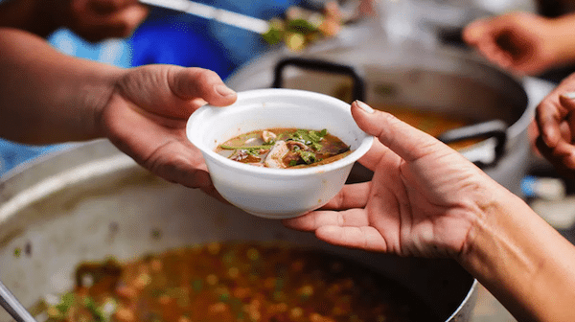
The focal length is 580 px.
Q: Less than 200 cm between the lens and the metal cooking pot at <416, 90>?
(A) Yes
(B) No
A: A
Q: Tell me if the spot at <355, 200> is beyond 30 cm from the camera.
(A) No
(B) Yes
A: B
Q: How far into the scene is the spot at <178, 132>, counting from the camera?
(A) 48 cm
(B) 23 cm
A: A
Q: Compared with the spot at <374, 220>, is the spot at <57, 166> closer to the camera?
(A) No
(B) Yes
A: A
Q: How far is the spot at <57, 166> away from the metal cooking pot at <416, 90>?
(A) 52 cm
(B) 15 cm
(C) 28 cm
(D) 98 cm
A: A
